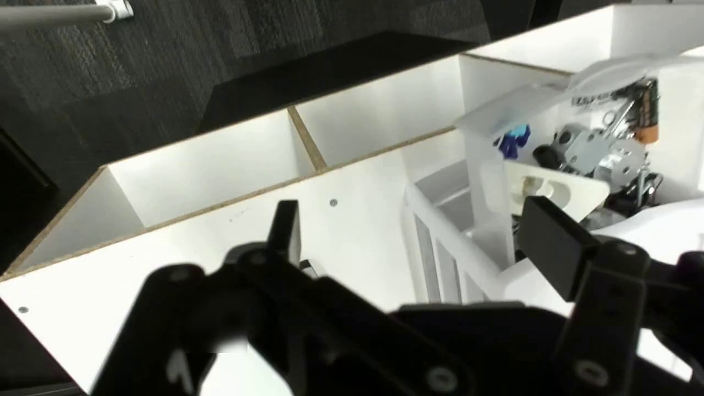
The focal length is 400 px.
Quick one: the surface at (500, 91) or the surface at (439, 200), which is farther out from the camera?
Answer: the surface at (500, 91)
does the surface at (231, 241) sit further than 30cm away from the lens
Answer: yes
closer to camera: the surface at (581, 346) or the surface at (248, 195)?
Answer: the surface at (581, 346)
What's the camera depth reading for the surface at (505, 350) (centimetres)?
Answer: around 8.3cm
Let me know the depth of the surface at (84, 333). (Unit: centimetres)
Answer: around 39.6cm
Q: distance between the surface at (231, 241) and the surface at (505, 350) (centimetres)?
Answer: around 33.9cm
